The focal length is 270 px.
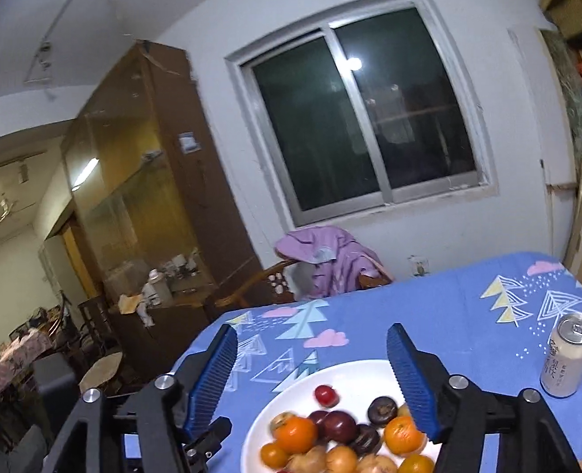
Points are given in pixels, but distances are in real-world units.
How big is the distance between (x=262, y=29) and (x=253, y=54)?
17.3 cm

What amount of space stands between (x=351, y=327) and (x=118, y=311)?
65.39 inches

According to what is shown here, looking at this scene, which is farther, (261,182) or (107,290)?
(107,290)

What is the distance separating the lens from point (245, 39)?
121.5 centimetres

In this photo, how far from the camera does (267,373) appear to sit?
1.469 feet

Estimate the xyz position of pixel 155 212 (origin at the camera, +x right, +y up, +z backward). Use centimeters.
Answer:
(-73.3, 13.8, -134.6)

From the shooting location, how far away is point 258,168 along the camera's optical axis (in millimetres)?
1458

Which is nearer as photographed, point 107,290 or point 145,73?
point 145,73

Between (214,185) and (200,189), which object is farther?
(214,185)

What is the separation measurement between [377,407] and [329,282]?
0.892m

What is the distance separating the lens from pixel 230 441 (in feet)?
1.017

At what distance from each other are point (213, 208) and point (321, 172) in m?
0.619

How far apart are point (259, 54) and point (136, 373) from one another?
2295 millimetres

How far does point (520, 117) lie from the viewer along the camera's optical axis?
854 mm

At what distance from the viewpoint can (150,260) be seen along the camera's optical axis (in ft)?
5.017

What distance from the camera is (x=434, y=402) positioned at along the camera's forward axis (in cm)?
6.5

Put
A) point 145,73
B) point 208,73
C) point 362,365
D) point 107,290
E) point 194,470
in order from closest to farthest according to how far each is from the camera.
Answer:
point 194,470 → point 362,365 → point 145,73 → point 208,73 → point 107,290

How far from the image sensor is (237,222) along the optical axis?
1.534 meters

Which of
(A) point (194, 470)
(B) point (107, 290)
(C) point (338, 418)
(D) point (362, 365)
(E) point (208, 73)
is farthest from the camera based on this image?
(B) point (107, 290)

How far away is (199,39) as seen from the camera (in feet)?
4.224

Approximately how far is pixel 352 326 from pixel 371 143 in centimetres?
109.4

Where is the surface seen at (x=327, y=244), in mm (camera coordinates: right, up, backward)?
(151, -34, -1136)

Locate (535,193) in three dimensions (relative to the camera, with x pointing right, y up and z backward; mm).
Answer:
(1199, 250, -932)
